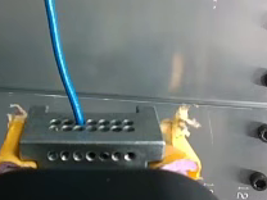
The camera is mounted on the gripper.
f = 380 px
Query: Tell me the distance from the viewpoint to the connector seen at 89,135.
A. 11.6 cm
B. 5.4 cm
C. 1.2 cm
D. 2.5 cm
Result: A
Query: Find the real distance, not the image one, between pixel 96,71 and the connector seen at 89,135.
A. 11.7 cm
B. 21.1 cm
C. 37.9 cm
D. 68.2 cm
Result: A
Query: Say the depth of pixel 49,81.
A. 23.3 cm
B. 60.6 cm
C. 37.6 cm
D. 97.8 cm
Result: A
